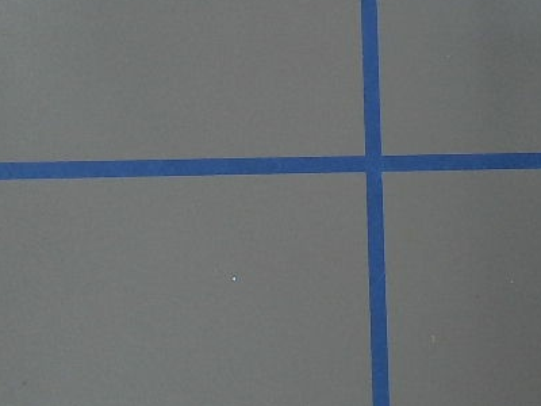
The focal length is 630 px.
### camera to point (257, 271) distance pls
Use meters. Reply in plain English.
In camera coordinates, point (257, 271) has a depth of 0.389 meters.

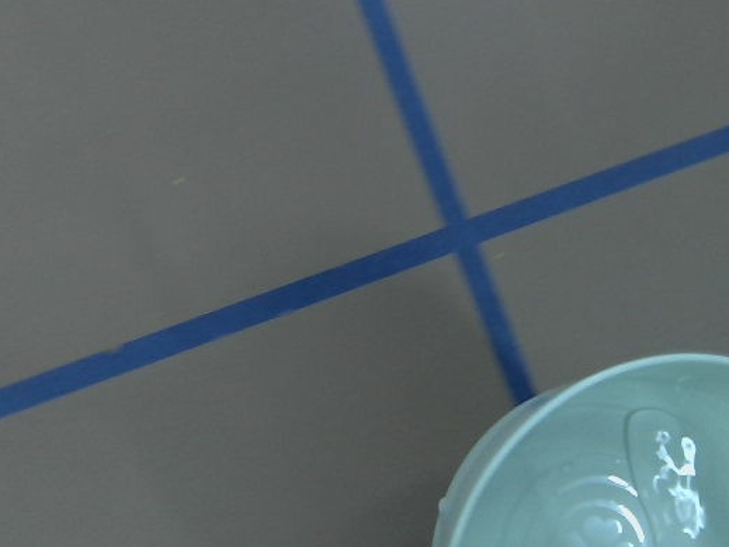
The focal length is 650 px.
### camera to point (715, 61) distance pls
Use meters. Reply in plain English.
In camera coordinates, point (715, 61) has a depth of 0.246 meters.

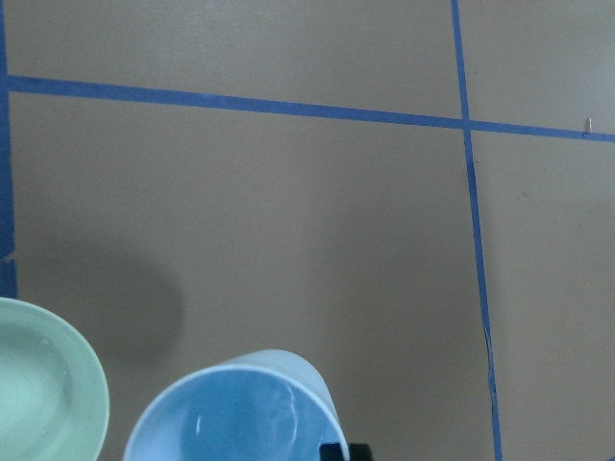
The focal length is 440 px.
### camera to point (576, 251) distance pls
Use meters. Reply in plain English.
In camera coordinates, point (576, 251) has a depth of 0.530 meters.

